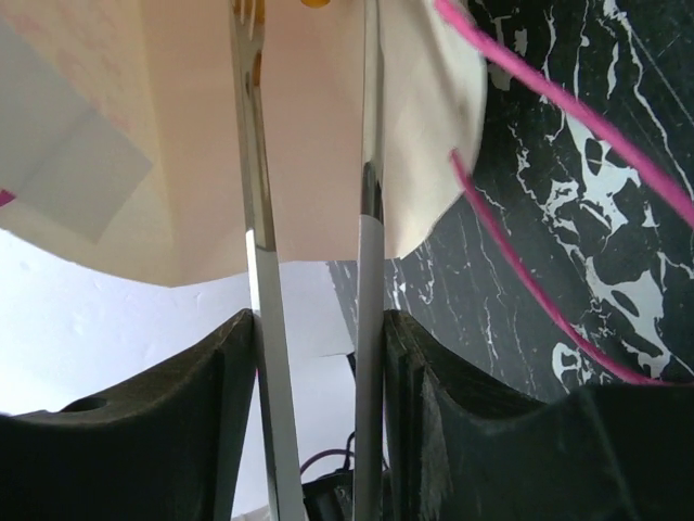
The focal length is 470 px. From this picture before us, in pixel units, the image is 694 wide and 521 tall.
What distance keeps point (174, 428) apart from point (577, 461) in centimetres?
6.4

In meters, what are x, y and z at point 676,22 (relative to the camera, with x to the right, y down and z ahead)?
(0.066, -0.048, 0.094)

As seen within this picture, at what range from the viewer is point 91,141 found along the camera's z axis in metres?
0.17

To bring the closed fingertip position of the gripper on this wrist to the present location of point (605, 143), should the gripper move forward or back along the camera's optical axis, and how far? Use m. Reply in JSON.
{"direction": "back", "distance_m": 0.027}

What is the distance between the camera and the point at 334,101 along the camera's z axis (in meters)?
0.20

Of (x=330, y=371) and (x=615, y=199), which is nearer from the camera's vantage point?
(x=615, y=199)

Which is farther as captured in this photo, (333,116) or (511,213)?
(333,116)

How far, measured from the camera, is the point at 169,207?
0.653 feet

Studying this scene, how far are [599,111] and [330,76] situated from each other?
4.41 inches

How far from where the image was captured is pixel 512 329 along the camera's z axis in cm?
20.8

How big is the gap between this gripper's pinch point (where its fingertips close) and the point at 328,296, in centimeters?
63.5

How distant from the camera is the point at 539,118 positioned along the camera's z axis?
144mm

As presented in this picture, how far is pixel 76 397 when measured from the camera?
0.72 meters

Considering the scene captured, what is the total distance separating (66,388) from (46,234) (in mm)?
659

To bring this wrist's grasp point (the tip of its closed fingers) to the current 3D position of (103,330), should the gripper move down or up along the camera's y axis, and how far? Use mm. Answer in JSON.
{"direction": "down", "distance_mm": 88}

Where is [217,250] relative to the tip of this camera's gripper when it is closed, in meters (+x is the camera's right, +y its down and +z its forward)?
(-0.048, -0.023, 0.056)

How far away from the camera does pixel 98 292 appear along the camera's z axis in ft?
2.31

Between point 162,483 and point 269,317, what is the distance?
0.06 m

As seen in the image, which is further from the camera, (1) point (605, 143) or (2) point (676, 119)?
(1) point (605, 143)

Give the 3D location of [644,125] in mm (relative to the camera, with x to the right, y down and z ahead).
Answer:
(69, -31, 109)

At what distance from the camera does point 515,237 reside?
0.589ft

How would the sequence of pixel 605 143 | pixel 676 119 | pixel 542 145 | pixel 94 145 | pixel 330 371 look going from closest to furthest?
pixel 676 119
pixel 605 143
pixel 542 145
pixel 94 145
pixel 330 371

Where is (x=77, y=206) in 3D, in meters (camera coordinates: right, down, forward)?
(-0.102, -0.020, 0.177)

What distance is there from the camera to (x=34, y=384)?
0.70 metres

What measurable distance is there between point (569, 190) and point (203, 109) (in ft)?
0.47

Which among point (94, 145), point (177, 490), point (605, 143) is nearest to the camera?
point (177, 490)

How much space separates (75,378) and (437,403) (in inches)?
30.83
